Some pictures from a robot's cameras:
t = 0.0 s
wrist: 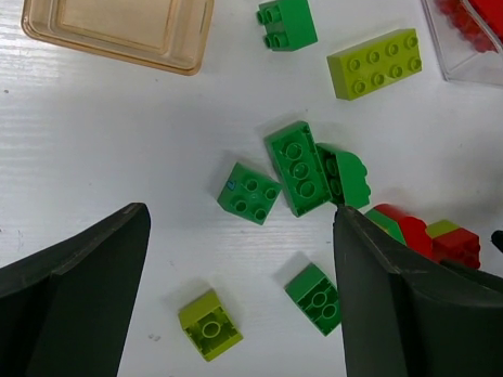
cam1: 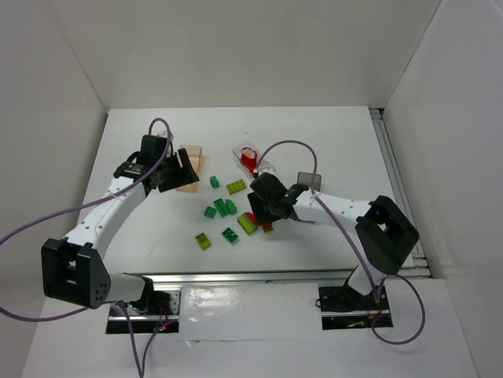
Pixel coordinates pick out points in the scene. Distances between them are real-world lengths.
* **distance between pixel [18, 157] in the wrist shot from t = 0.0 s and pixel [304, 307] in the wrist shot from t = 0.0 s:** 22 cm.
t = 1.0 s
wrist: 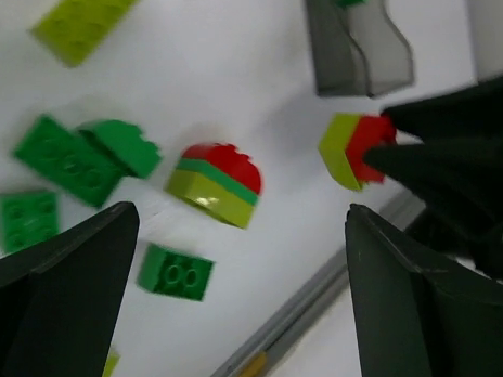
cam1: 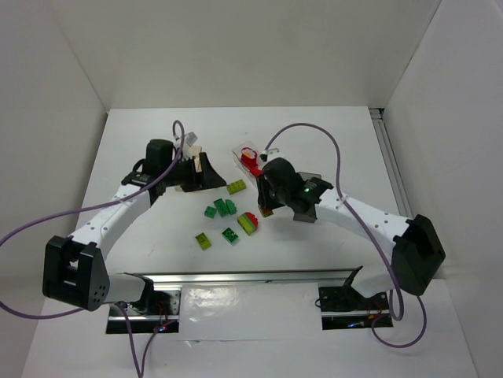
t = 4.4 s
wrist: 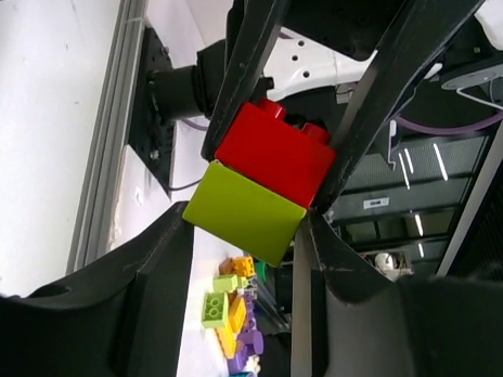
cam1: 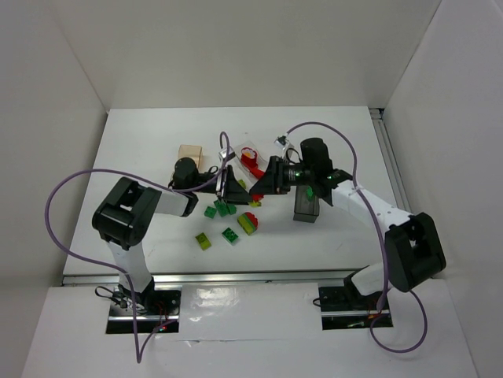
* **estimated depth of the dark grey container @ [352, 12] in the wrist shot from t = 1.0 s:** 43 cm.
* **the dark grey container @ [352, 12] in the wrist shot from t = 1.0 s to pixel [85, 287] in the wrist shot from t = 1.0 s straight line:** 41 cm.
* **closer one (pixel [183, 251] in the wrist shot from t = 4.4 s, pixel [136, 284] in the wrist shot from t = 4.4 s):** Pixel [136, 284] in the wrist shot from t = 4.4 s.
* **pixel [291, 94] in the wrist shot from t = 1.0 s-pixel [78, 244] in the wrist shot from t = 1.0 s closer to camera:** Pixel [78, 244] in the wrist shot from t = 1.0 s.
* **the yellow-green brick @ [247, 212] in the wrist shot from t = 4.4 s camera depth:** 13 cm.
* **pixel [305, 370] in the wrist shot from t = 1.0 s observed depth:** 44 cm.
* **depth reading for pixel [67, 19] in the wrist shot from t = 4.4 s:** 37 cm.
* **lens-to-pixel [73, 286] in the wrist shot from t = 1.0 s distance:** 10 cm.
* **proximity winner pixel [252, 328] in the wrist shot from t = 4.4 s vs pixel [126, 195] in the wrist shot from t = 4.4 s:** Pixel [126, 195] in the wrist shot from t = 4.4 s.
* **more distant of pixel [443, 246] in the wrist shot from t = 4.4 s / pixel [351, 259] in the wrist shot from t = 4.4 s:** Pixel [443, 246] in the wrist shot from t = 4.4 s.
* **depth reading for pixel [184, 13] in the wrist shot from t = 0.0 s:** 26 cm.
